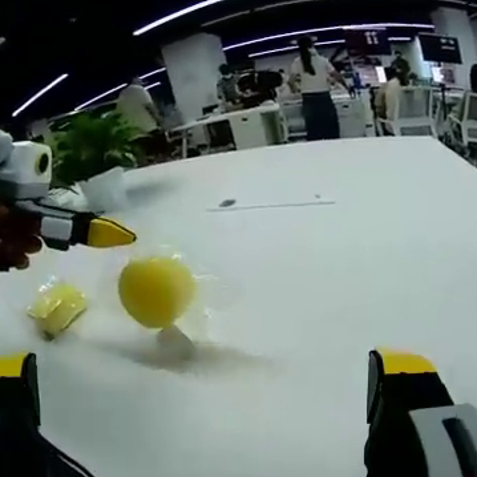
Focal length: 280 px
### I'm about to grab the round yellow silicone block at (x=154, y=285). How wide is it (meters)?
About 0.081 meters.

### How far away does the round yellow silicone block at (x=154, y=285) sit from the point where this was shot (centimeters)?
About 27.4 centimeters.

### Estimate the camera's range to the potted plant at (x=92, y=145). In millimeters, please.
About 780 millimeters.

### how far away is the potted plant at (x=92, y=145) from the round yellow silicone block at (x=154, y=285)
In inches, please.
About 26.2 inches.

